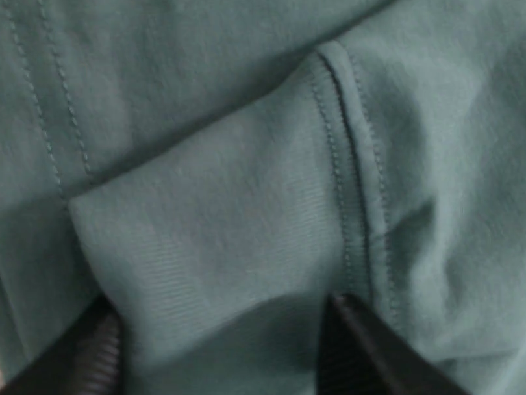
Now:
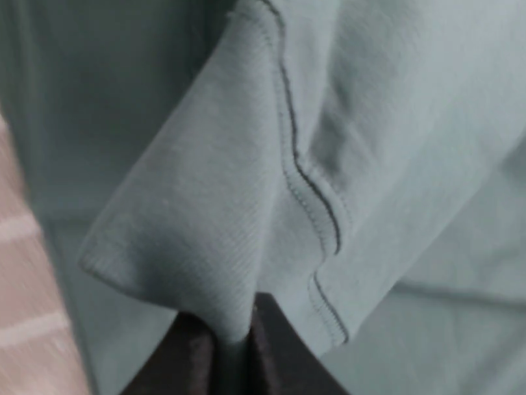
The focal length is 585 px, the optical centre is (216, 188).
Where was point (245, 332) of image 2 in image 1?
on the gripper
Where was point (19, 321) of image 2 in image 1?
out of view
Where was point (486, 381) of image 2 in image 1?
out of view
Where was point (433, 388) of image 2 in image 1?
out of view
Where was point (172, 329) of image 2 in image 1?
on the gripper
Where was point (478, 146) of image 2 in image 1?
out of view
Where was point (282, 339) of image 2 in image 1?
on the gripper
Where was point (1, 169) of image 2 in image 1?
out of view
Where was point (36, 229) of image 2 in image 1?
out of view
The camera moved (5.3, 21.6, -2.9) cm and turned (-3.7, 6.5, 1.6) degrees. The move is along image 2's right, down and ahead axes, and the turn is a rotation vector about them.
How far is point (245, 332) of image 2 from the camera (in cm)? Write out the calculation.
Same point in image 1: it moves with the camera, so can't triangulate
Depth ≈ 10.1 cm
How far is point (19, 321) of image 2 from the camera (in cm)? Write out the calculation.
Same point in image 1: out of view, so can't triangulate
Depth ≈ 21.2 cm
